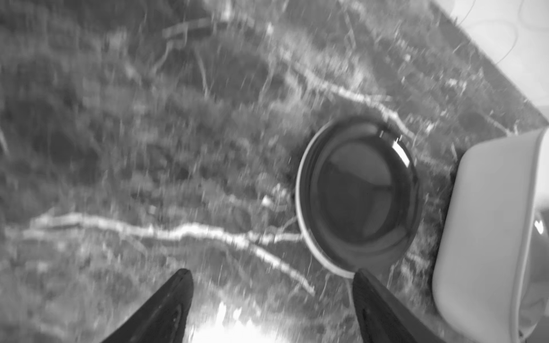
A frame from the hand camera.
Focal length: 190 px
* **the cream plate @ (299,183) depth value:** 17 centimetres
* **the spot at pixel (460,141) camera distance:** 29 centimetres
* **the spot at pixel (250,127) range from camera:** 18 centimetres
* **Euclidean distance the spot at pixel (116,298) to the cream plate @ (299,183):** 16 centimetres
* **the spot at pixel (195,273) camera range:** 16 centimetres
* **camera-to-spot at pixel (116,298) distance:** 14 centimetres
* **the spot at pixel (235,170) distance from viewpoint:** 17 centimetres
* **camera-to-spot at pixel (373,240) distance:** 20 centimetres
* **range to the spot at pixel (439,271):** 23 centimetres
